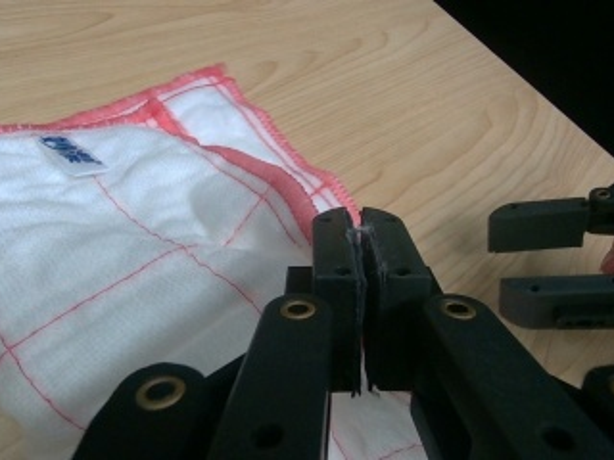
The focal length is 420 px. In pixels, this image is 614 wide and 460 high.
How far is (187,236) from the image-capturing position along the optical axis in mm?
165

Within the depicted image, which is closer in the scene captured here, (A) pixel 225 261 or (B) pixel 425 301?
(B) pixel 425 301

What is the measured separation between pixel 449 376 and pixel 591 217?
16.2 cm

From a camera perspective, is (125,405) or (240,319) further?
(240,319)

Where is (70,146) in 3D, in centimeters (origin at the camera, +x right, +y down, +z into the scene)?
(-9.5, -3.3, 16.8)

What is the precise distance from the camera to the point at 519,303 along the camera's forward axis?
15.5cm

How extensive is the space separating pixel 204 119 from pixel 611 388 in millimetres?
194

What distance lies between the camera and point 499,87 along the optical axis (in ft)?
1.11

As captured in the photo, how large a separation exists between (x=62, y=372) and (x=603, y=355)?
9.61 inches

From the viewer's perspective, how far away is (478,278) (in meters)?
0.21

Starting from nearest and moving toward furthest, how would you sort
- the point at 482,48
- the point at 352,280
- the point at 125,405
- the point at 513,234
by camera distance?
the point at 125,405 < the point at 352,280 < the point at 513,234 < the point at 482,48

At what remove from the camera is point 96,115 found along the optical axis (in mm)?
185

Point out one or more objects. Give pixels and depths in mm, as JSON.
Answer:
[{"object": "white cloth", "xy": [102, 252], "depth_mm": 135}]

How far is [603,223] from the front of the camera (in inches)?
7.12

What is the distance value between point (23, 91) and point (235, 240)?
114mm

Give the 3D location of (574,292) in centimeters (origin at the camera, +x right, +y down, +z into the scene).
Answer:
(9.5, 2.2, 14.5)

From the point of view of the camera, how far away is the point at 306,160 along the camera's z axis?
0.22m

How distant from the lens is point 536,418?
4.8 centimetres
